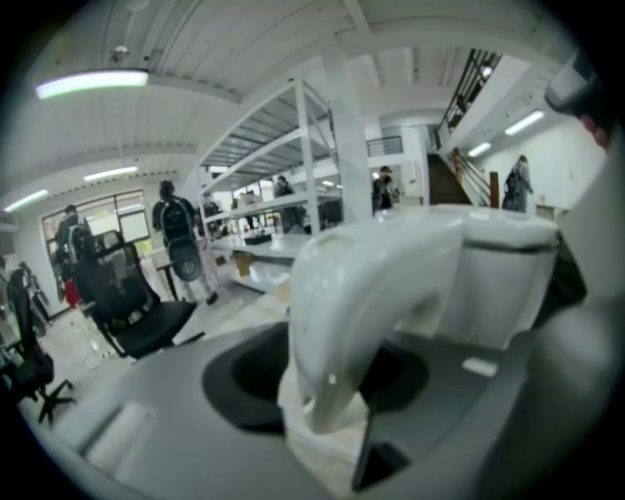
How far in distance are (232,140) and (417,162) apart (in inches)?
126.52

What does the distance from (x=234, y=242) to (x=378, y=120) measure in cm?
757.9

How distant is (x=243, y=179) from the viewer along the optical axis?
1589mm

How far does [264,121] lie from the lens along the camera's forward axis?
1082 mm

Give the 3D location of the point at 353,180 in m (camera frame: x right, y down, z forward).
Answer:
(0.322, -0.583, 1.129)

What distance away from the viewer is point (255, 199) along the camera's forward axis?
71.24 inches

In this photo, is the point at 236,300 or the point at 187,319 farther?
the point at 236,300

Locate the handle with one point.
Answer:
(361, 292)

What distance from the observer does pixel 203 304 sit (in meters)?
1.505

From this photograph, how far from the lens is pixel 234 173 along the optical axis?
1.302 m

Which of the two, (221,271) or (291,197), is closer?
(291,197)

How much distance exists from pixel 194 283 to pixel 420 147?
4603mm

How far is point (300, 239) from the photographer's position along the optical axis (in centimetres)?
150.2

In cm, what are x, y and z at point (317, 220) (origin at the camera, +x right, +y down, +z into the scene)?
(2.4, -19.5, 93.2)

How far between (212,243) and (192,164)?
2.791 meters

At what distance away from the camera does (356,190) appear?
1.147m

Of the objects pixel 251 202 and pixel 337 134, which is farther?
pixel 251 202

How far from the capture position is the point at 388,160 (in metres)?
5.132
